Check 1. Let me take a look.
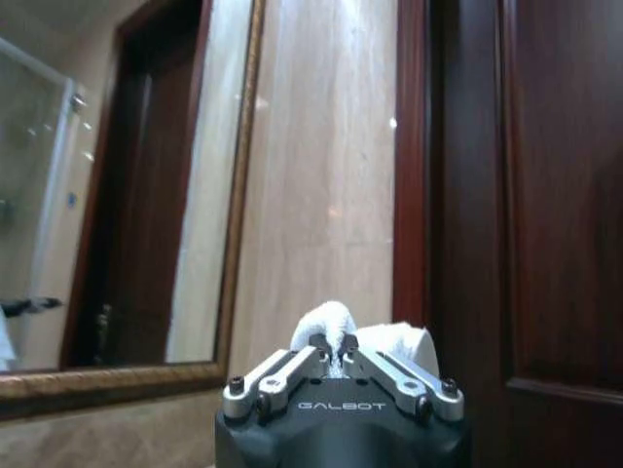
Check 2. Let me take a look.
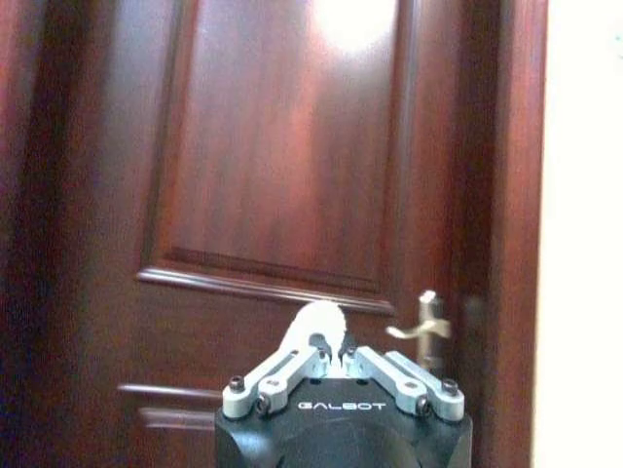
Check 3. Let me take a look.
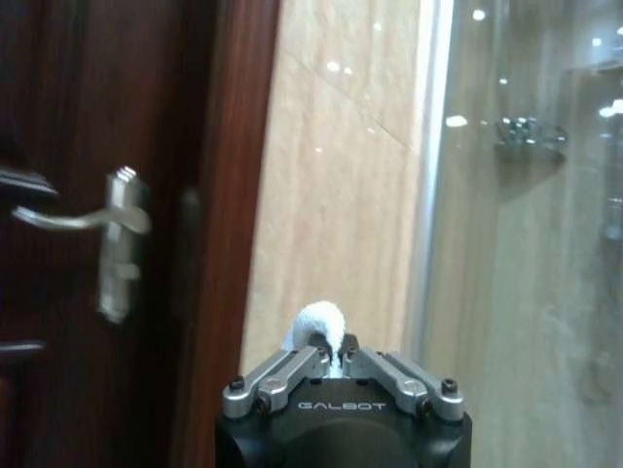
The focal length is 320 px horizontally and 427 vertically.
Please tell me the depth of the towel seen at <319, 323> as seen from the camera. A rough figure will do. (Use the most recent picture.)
That's 18 cm.
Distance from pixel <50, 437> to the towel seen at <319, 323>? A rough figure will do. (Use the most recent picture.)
Looks like 36 cm.
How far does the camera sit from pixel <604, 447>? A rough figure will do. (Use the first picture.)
Its depth is about 49 cm.
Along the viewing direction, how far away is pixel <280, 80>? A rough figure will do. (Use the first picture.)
Depth: 92 cm.
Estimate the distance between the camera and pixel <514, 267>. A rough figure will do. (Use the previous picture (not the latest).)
Close to 48 cm.
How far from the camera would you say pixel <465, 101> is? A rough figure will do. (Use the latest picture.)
Somewhere near 74 cm.
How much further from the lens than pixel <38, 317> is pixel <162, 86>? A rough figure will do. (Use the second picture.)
9 cm behind.
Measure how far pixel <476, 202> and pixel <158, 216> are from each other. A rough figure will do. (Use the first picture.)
The distance is about 102 cm.
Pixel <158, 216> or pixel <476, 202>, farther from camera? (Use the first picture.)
Farther: pixel <158, 216>
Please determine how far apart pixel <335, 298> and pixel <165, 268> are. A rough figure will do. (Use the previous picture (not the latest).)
They're about 27 cm apart.
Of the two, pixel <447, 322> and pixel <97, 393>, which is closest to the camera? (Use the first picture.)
Pixel <97, 393>.
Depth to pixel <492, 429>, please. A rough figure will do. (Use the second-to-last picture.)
That's 46 cm.
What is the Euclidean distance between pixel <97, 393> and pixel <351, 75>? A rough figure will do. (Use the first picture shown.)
71 cm or so.
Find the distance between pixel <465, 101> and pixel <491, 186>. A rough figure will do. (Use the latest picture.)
Around 17 cm, point to point.
